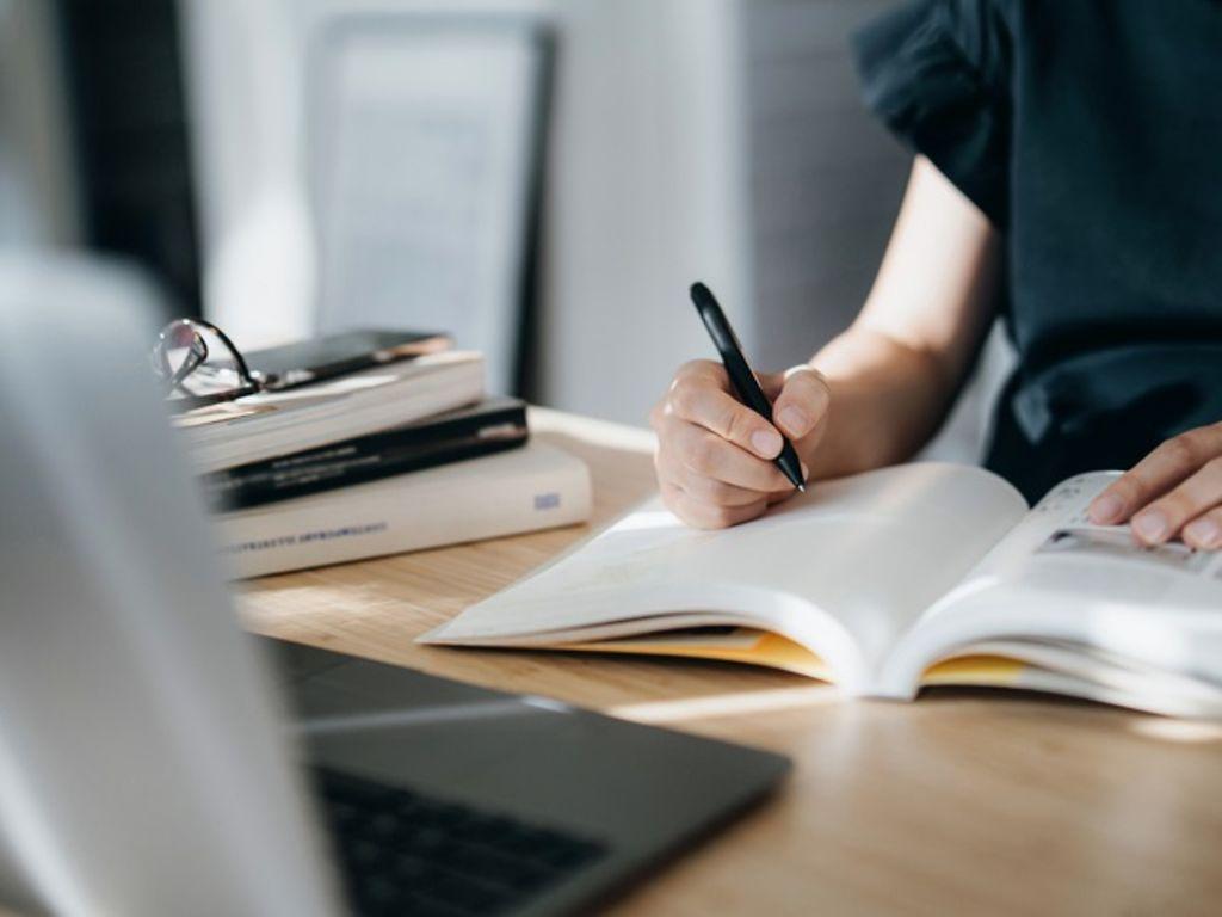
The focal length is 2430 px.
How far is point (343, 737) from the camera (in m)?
1.104
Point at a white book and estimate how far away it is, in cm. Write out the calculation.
Location: (409, 512)
Edge pixels: (222, 546), (590, 479)
Size in pixels = sqrt((590 - 222)^2 + (546 - 479)^2) = 374 px
Physical size ≈ 21.8 cm
Distance = focal length * physical size / size in pixels = 2430 * 21.8 / 374 = 141.6 cm
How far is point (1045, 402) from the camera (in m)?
1.651
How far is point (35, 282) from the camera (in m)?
0.825
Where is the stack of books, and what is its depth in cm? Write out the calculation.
Location: (374, 457)
Edge pixels: (195, 457), (579, 461)
Size in pixels = sqrt((579 - 195)^2 + (461 - 457)^2) = 384 px
Physical size ≈ 22.5 cm
Distance = focal length * physical size / size in pixels = 2430 * 22.5 / 384 = 142.4 cm
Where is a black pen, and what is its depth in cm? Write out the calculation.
Location: (744, 374)
Edge pixels: (695, 284), (804, 490)
Size in pixels = sqrt((804 - 695)^2 + (490 - 284)^2) = 233 px
Physical size ≈ 13.2 cm
Distance = focal length * physical size / size in pixels = 2430 * 13.2 / 233 = 137.7 cm
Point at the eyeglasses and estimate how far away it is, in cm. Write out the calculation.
Location: (201, 365)
Edge pixels: (156, 342), (254, 393)
Size in pixels = sqrt((254 - 156)^2 + (393 - 342)^2) = 110 px
Physical size ≈ 6.3 cm
Distance = focal length * physical size / size in pixels = 2430 * 6.3 / 110 = 139.2 cm
